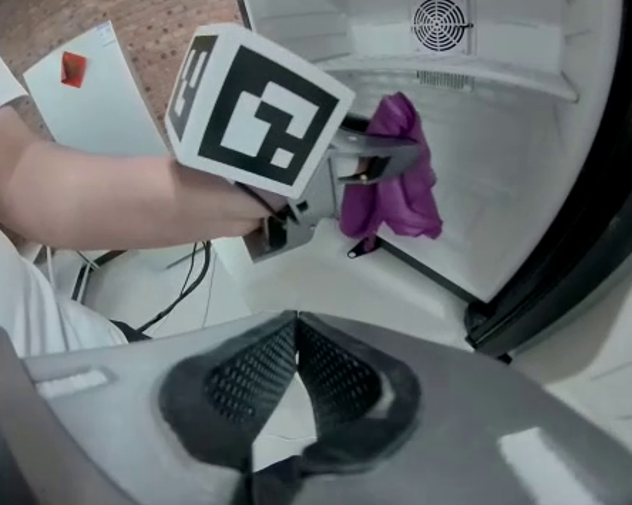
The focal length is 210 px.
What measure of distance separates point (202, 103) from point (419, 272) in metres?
0.301

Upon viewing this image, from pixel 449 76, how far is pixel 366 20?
6.80 inches

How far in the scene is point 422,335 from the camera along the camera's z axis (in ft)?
0.789

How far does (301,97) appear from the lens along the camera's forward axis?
7.5cm

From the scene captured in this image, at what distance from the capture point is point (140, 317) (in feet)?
3.415

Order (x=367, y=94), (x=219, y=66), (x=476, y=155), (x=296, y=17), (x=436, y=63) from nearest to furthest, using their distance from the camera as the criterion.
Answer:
(x=219, y=66) < (x=436, y=63) < (x=296, y=17) < (x=476, y=155) < (x=367, y=94)

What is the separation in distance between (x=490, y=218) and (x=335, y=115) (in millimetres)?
303

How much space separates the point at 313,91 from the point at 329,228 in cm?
28.5

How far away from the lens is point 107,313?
108.7cm

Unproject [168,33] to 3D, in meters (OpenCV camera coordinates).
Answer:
(-0.929, -1.349, 0.732)

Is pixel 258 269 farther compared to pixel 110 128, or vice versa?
pixel 110 128

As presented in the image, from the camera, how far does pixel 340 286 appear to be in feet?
0.970

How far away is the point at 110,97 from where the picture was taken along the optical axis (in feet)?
1.752

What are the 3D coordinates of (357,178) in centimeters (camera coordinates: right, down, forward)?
(3.2, -5.5, 15.5)

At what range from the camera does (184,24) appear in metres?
0.743

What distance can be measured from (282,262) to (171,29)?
168.1 cm

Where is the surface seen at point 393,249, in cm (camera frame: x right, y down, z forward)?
(10.8, -0.2, 29.7)

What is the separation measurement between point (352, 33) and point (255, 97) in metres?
0.392

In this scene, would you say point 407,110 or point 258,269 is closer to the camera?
point 407,110

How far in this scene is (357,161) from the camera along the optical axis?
0.459ft

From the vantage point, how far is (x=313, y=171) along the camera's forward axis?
10.6 centimetres

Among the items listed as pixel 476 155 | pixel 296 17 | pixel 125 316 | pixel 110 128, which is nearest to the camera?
pixel 296 17

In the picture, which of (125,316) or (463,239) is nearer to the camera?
(463,239)
